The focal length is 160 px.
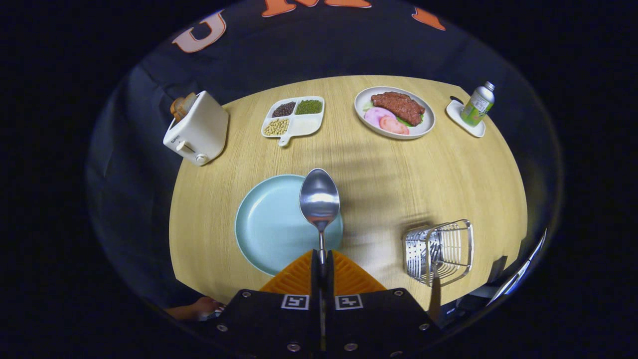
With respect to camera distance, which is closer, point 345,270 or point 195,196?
point 345,270

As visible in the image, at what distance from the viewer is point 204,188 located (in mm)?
366

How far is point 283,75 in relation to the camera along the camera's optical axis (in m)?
0.482

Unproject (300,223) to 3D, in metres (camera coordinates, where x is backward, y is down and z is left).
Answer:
(-0.279, 0.076, 0.039)

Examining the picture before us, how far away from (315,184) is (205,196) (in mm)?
363

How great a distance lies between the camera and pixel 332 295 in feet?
0.230

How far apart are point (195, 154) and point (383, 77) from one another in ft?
2.170

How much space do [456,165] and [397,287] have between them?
300mm

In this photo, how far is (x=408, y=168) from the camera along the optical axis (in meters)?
0.283

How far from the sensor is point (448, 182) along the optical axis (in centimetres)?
25.4

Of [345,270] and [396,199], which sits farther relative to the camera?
[396,199]

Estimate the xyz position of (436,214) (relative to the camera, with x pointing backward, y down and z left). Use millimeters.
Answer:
(-240, 58, -204)

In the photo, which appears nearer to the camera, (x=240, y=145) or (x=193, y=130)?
(x=193, y=130)

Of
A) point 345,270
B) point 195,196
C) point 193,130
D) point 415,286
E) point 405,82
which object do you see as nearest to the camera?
point 345,270

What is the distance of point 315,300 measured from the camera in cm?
6.6

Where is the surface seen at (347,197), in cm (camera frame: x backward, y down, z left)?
(-28.8, 2.4, -4.4)

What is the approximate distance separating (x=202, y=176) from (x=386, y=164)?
1.588 ft

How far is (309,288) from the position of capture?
0.079 m

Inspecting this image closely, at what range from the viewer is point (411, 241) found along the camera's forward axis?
0.690 ft

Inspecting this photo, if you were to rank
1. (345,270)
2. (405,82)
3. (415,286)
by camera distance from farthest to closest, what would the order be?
(405,82)
(415,286)
(345,270)

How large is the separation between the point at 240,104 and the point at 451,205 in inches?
29.08

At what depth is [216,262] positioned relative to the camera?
282 mm

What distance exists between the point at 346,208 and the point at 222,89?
0.783 meters
